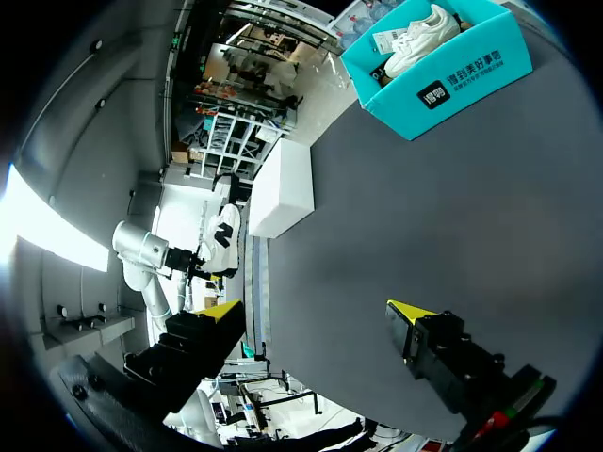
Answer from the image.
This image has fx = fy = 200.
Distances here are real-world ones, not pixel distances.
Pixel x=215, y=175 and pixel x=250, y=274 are 4.00 m apart.
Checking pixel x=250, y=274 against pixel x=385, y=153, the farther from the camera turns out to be pixel x=250, y=274.
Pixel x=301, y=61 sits 3.68 m from the camera.
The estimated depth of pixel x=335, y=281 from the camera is 0.56 m.
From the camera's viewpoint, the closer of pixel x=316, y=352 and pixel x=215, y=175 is pixel x=316, y=352.
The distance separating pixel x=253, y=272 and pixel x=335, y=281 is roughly 0.94 m.
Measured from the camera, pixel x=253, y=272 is 1.34 m away.
